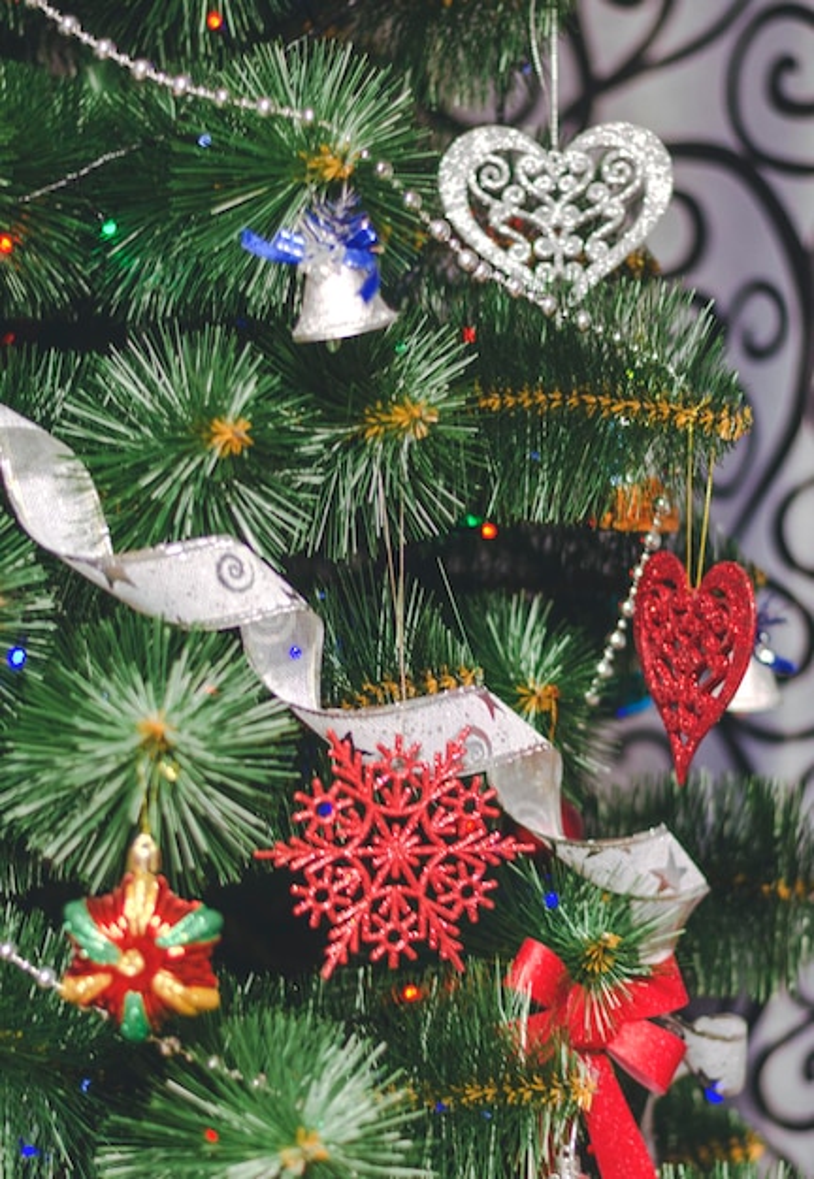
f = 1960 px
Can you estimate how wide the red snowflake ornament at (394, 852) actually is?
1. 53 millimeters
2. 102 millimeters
2.

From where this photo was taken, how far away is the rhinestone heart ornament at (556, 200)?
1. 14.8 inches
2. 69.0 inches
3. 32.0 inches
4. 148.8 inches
3.

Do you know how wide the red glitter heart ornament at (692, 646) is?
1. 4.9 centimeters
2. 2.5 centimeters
1.

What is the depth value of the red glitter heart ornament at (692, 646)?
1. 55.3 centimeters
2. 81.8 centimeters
2.

